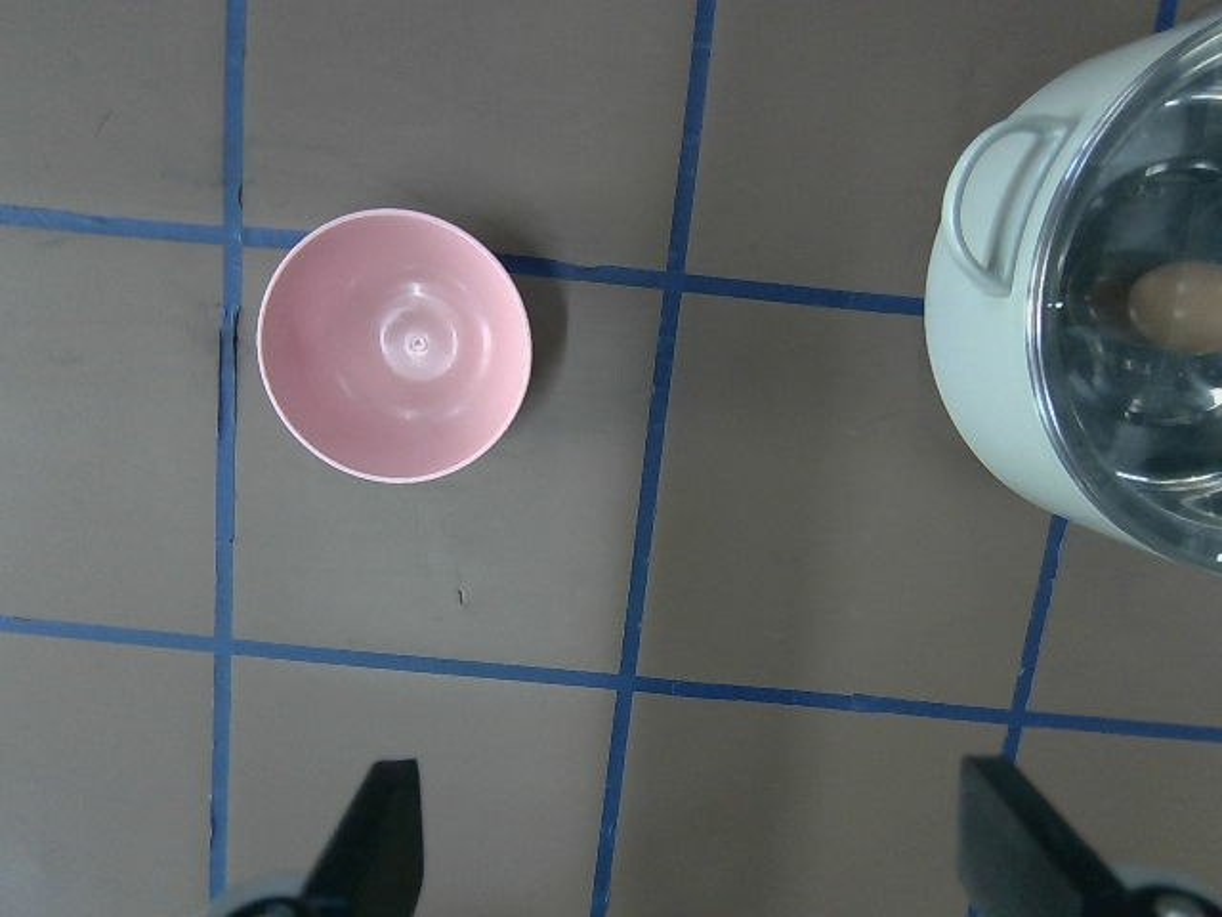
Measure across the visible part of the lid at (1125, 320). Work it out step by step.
Actual size ≈ 18.2 cm
Edges: (1125, 92), (1125, 532)
Apparent size = 532 - 92 = 440 px
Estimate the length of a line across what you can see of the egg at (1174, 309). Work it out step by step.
Actual size ≈ 4.3 cm
Edges: (1174, 262), (1174, 350)
Apparent size = 350 - 262 = 88 px
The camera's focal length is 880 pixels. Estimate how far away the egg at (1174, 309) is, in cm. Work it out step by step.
Depth = focal length · actual size / apparent size = 880 · 4.3 / 88 = 43.0 cm
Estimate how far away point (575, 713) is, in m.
0.533
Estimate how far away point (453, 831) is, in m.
0.548
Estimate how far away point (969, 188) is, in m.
0.398
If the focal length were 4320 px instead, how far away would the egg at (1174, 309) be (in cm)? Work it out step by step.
Depth = focal length · actual size / apparent size = 4320 · 4.3 / 88 = 211.1 cm
